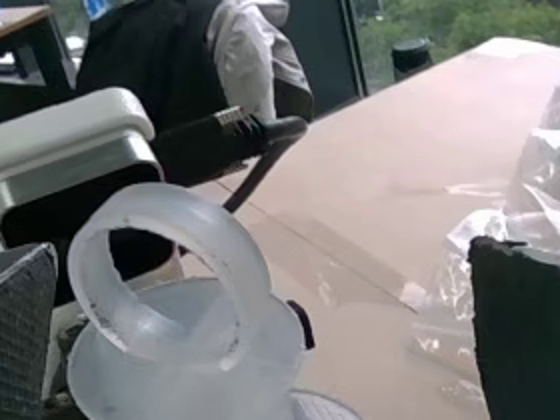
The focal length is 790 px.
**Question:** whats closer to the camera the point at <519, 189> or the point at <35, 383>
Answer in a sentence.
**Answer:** From the camera's viewpoint, the closer of the point at <519, 189> and the point at <35, 383> is the point at <35, 383>.

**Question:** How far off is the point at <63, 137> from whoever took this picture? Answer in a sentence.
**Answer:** The camera depth at the point at <63, 137> is 7.8 in.

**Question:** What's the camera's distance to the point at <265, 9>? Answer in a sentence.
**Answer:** From the look of it, the point at <265, 9> is 41.0 in from the camera.

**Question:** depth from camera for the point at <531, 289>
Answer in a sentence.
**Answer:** From the viewpoint of this photo, the point at <531, 289> is 3.6 in away.

